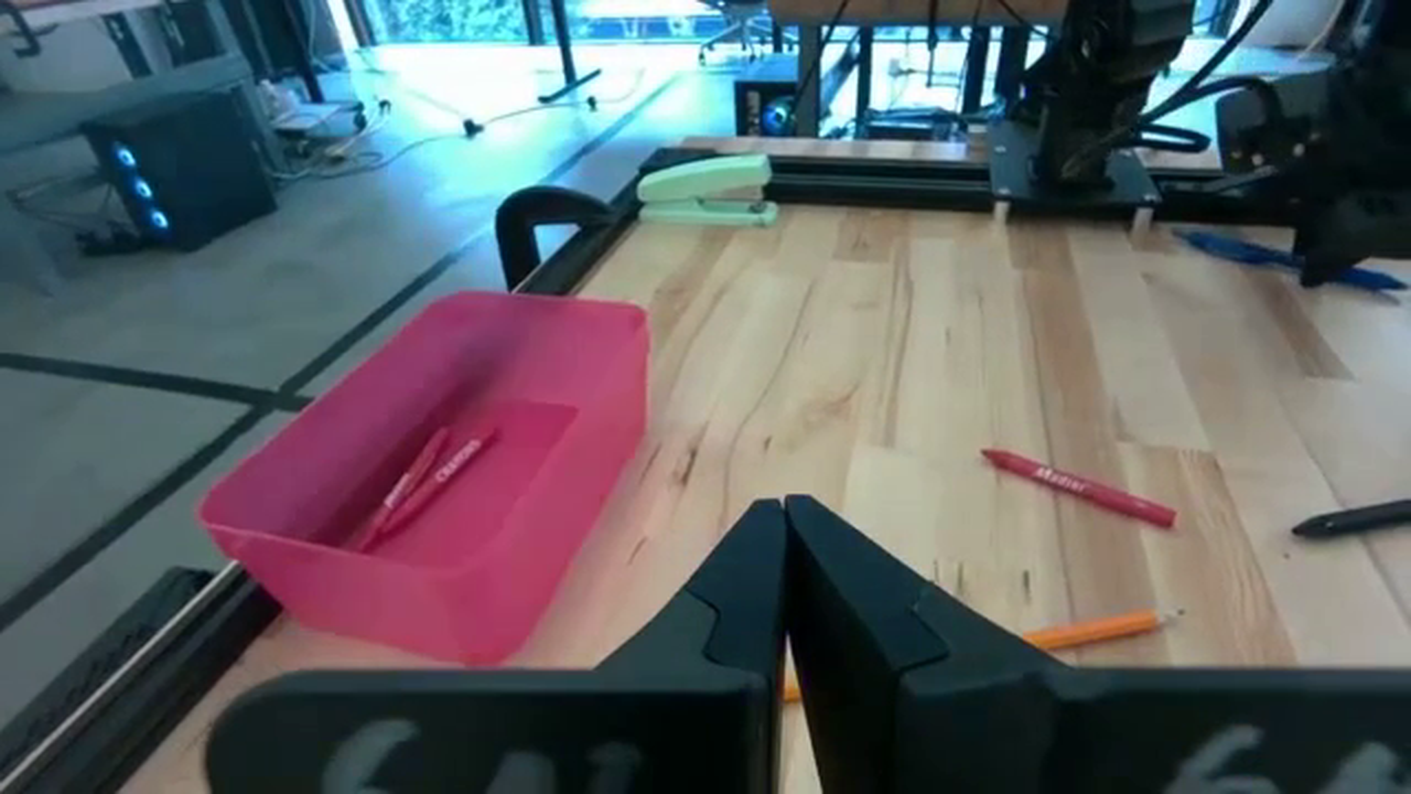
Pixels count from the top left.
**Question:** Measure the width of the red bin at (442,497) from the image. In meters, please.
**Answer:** 0.198 m

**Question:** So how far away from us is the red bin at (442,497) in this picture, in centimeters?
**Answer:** 35.9 cm

